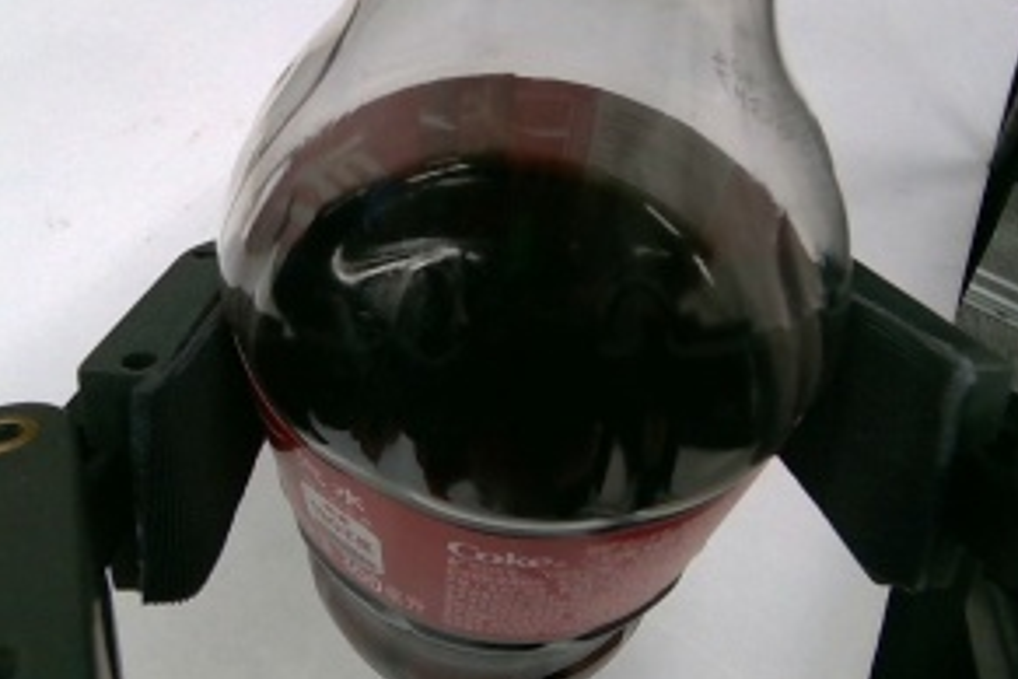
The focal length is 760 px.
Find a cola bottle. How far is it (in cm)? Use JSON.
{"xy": [533, 239], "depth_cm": 6.6}
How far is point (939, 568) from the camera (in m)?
0.078
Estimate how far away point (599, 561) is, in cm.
7.6
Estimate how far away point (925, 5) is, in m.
0.385
